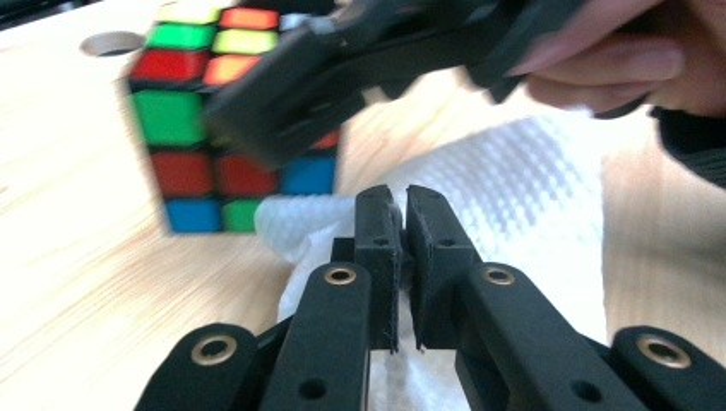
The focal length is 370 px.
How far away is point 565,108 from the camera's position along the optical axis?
13.5 centimetres

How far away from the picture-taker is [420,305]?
3.12 inches

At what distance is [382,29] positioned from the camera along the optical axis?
76mm

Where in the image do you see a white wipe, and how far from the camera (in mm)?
(516, 196), 100 mm

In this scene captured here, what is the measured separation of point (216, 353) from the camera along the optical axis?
5.9cm

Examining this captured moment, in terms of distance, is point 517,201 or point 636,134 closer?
point 517,201

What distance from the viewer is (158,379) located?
0.05 metres

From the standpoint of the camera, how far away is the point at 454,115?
0.941ft

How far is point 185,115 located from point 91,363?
122 mm

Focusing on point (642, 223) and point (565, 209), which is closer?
point (565, 209)

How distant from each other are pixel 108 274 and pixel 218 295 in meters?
0.06

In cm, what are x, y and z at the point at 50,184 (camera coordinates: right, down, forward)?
(-17.9, -1.3, 21.1)

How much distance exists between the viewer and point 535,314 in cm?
6.0

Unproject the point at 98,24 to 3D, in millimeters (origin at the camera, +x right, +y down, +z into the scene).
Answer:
(-246, -169, 343)

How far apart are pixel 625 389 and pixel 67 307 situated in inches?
8.06

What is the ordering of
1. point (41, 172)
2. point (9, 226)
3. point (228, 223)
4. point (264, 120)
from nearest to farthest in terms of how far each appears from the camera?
point (264, 120)
point (228, 223)
point (9, 226)
point (41, 172)

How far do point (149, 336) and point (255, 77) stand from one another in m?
0.13

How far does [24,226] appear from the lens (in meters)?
0.19
